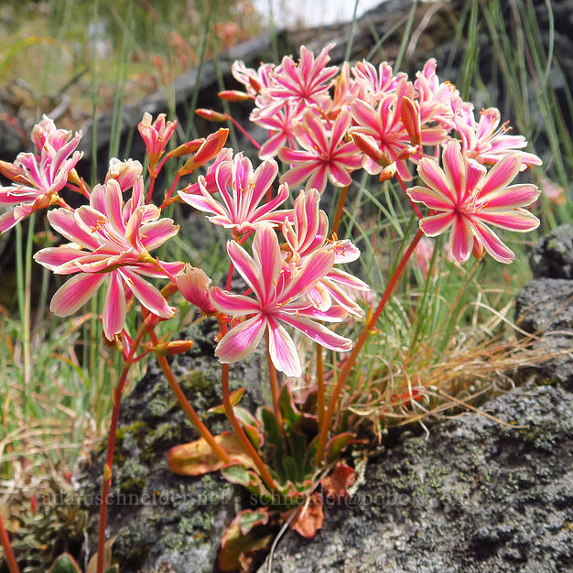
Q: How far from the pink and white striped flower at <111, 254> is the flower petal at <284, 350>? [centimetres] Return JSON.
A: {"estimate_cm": 4.1}
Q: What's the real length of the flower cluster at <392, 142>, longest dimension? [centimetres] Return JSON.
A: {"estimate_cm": 9.0}
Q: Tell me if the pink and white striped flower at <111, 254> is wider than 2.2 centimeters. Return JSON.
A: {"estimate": true}
